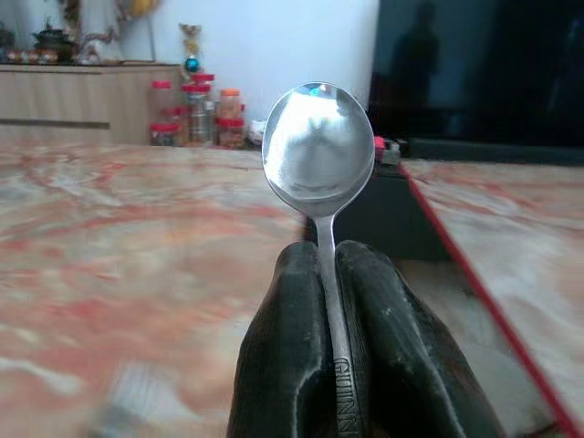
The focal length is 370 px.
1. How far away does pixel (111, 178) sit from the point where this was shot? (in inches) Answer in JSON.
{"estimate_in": 25.3}
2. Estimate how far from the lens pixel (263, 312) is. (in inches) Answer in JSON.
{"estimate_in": 2.8}
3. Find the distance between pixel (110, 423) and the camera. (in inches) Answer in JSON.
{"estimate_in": 8.5}
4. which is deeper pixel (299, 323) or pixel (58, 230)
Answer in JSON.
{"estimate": "pixel (58, 230)"}
